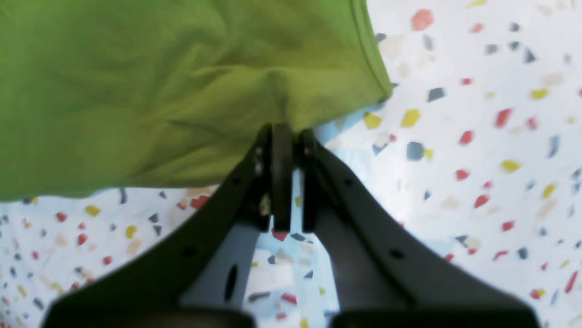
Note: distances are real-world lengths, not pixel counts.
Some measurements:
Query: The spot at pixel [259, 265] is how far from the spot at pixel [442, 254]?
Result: 5.4 in
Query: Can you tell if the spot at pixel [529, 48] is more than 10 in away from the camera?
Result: nope
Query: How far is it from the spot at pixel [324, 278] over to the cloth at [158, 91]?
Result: 6.8 in
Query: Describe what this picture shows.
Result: A black gripper is holding the edge of an olive green cloth above a white surface covered in multicoloured speckles.
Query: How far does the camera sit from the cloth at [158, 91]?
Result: 5.9 in
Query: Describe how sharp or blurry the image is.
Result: Slightly blurry and soft
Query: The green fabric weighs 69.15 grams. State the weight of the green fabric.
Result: The green fabric weighs 69.15 grams.
